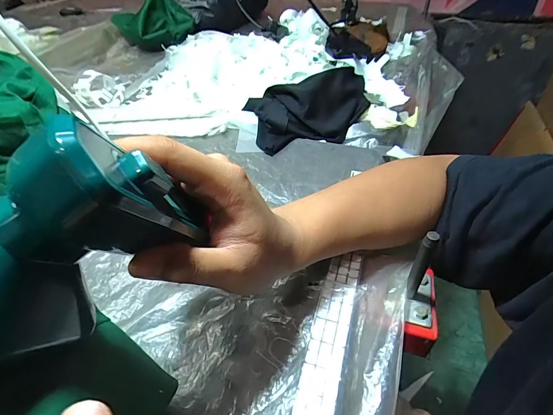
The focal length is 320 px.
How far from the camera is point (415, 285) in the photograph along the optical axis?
297 mm

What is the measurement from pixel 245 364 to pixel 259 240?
115mm

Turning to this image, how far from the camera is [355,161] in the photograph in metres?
0.447

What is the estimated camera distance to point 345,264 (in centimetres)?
31.9

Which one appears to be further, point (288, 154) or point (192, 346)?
point (288, 154)

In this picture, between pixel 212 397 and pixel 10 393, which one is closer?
pixel 10 393

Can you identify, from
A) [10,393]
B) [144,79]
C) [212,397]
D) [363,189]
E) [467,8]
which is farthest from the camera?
[467,8]

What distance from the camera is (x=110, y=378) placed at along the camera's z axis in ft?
0.540

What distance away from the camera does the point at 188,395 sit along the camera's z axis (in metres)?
0.233

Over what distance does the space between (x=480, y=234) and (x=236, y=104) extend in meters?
0.414

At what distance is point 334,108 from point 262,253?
380 millimetres

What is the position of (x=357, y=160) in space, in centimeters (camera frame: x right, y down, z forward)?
(11.2, -6.6, 44.9)

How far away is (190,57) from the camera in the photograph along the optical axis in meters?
0.624

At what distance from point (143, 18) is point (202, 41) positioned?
24.3 centimetres

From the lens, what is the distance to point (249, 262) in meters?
0.194

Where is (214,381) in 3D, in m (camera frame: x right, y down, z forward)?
(-0.046, 0.129, 0.241)

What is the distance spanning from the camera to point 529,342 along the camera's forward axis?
258 millimetres

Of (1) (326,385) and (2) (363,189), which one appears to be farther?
(2) (363,189)

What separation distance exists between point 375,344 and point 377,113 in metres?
0.388

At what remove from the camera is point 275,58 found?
0.583m

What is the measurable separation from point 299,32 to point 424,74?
0.245m

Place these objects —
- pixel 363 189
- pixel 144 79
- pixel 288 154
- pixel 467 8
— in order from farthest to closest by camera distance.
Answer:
pixel 467 8 → pixel 144 79 → pixel 288 154 → pixel 363 189

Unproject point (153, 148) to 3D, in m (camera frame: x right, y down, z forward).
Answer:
(-0.060, -0.029, 0.159)
